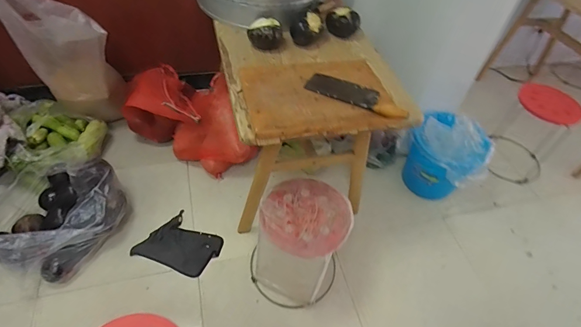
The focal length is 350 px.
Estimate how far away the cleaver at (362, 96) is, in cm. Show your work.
Edge pixels: (309, 78), (408, 113)
Physical span ≈ 33.3 cm
Apparent span = √((408 - 309)² + (113 - 78)²) = 105 px
Distance from the camera = focal length × physical span / apparent span = 350 × 33.3 / 105 = 111.0 cm
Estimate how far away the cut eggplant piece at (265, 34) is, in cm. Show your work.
Edge pixels: (246, 34), (282, 34)
Physical span ≈ 13.3 cm
Apparent span = 282 - 246 = 36 px
Distance from the camera = focal length × physical span / apparent span = 350 × 13.3 / 36 = 129.3 cm
